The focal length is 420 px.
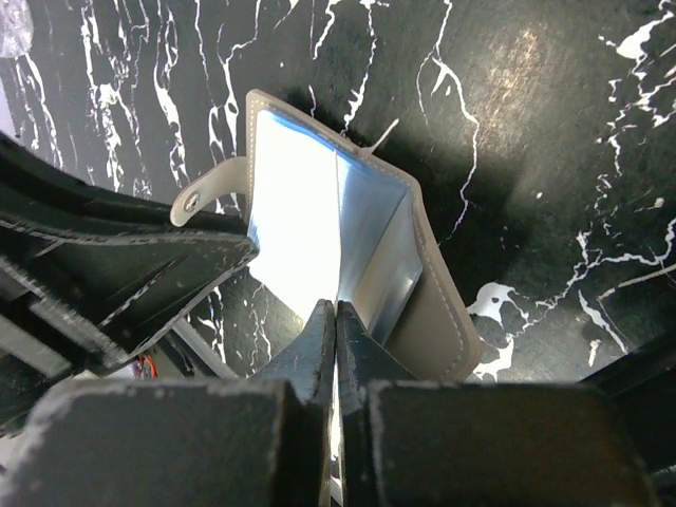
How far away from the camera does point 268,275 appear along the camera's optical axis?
213 mm

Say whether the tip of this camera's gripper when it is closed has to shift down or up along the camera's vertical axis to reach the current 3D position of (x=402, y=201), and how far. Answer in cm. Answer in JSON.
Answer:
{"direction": "up", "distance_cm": 4.0}

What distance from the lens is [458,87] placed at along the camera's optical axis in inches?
5.16

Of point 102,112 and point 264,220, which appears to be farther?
point 102,112

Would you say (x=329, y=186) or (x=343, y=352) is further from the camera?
(x=329, y=186)

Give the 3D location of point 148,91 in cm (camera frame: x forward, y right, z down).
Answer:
(25.4, -12.0, -10.3)

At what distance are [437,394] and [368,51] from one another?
0.465 ft

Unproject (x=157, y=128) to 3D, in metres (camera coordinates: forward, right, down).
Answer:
(0.263, -0.118, -0.083)

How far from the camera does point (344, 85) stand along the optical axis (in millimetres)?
159

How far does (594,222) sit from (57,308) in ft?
0.64

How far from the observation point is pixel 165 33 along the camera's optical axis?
221mm

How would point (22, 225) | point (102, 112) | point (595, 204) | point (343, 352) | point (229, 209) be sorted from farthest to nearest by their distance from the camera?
point (102, 112), point (229, 209), point (22, 225), point (595, 204), point (343, 352)

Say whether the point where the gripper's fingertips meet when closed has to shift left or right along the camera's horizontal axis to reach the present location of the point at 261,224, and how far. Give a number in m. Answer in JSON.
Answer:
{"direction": "left", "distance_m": 0.037}

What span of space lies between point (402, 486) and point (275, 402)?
0.48 inches

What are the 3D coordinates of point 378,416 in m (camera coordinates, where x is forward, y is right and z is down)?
(0.034, 0.003, 0.013)

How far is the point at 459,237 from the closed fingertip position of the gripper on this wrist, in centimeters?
5.2

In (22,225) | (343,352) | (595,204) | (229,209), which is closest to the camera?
(343,352)

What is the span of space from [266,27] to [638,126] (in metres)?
0.14

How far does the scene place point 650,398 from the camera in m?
0.09

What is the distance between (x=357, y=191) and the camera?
0.511 feet

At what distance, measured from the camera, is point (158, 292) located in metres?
0.20

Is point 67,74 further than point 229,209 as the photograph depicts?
Yes

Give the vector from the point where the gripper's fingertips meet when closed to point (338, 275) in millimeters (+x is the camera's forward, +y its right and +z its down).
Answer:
(28, 0, -12)

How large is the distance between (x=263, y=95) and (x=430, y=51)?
0.253ft

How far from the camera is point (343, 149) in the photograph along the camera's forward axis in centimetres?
15.7

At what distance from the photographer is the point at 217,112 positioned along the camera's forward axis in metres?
0.22
